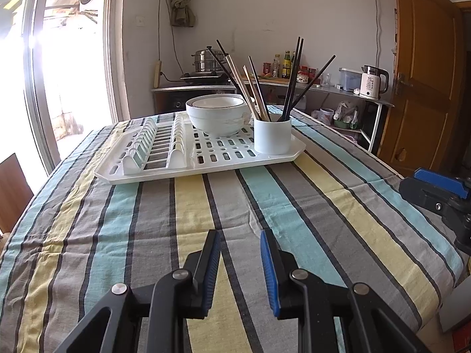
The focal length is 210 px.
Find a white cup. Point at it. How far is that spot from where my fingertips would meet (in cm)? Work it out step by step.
Where the fingertips would meet: pixel (241, 236), depth ≈ 13.1 cm
White cup: pixel (271, 136), depth ≈ 33.8 cm
Forward = object depth - fingertip depth = 33.8 - 13.1 = 20.7 cm
Right of the fingertips ≈ 5.0 cm
Down from the fingertips ≈ -11.3 cm
Distance = sqrt(forward^2 + right^2 + down^2) = sqrt(20.7^2 + 5.0^2 + (-11.3)^2) = 24.1 cm
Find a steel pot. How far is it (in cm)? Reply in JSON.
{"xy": [204, 61], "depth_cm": 136.7}
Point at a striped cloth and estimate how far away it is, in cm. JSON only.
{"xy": [334, 208], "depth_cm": 25.4}
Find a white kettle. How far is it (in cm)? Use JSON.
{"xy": [371, 81], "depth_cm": 105.5}
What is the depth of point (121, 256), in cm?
18.1
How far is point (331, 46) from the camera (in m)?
1.328
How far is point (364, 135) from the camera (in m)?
1.429
